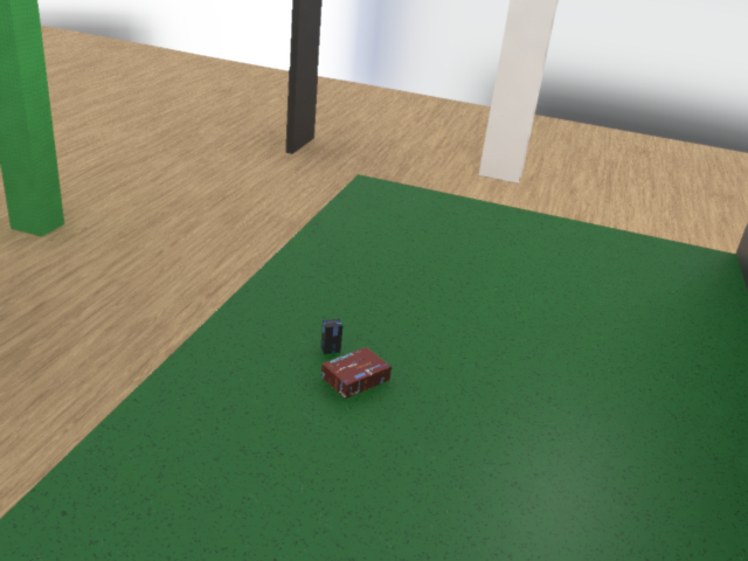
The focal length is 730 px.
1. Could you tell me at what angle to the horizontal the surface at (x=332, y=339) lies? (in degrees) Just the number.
90
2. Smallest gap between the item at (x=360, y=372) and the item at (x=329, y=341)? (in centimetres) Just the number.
3.7
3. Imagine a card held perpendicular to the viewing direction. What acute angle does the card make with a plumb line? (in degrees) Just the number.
29
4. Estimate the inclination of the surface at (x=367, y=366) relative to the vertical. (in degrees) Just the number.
90
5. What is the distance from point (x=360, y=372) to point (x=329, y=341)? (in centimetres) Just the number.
9.4
